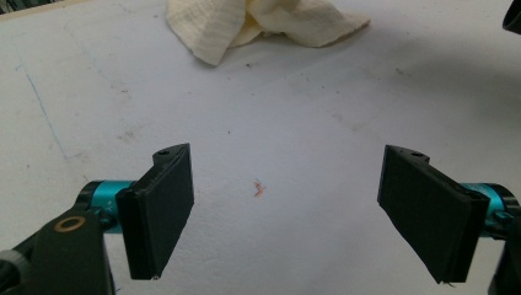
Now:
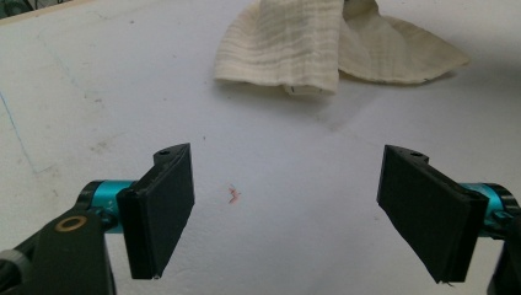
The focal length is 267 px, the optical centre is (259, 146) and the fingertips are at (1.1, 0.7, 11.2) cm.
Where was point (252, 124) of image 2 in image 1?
[275, 121]
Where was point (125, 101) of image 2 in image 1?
[151, 93]
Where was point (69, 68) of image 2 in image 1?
[95, 58]
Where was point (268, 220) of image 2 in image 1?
[292, 214]
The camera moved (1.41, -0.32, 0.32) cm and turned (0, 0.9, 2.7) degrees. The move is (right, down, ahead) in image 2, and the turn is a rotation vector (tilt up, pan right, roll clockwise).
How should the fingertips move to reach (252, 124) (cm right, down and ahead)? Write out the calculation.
Same point in image 1: (275, 121)
Lens distortion: small
Corrected for the turn = (275, 121) rotated by (0, -0.9, -2.7) degrees = (270, 120)
Parallax in x = 270 - 252 = 18 px
Pixels from centre = 270 - 259 = 11 px
Depth = (focal length * move right - pixels from centre * move ahead) / parallax = (267 * 1.41 - 11 * 0.32) / 18 = (376.47 - 3.52) / 18 = 372.95 / 18 = 20.7 cm
Right of the camera = (x - centre x) * depth / focal length = (252 - 259) * 20.7 / 267 = -0.5 cm
Down from the camera = (y - centre y) * depth / focal length = (124 - 146) * 20.7 / 267 = -1.7 cm
From the fingertips = (right, down, depth) - fingertips = (-0.5, -1.7, 20.7) - (1.1, 0.7, 11.2) = (-1.6, -2.4, 9.5) cm
Is that point where the fingertips would close? no
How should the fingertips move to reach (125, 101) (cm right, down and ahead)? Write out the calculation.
Same point in image 1: (151, 93)
Lens distortion: small
Corrected for the turn = (151, 93) rotated by (0, -0.9, -2.7) degrees = (144, 98)
Parallax in x = 144 - 125 = 19 px
Pixels from centre = 144 - 259 = -115 px
Depth = (focal length * move right - pixels from centre * move ahead) / parallax = (267 * 1.41 - (-115) * 0.32) / 19 = (376.47 - (-36.8)) / 19 = 413.27 / 19 = 21.8 cm
Right of the camera = (x - centre x) * depth / focal length = (125 - 259) * 21.8 / 267 = -10.9 cm
Down from the camera = (y - centre y) * depth / focal length = (101 - 146) * 21.8 / 267 = -3.7 cm
From the fingertips = (right, down, depth) - fingertips = (-10.9, -3.7, 21.8) - (1.1, 0.7, 11.2) = (-12.0, -4.4, 10.6) cm
Is that point where the fingertips would close? no
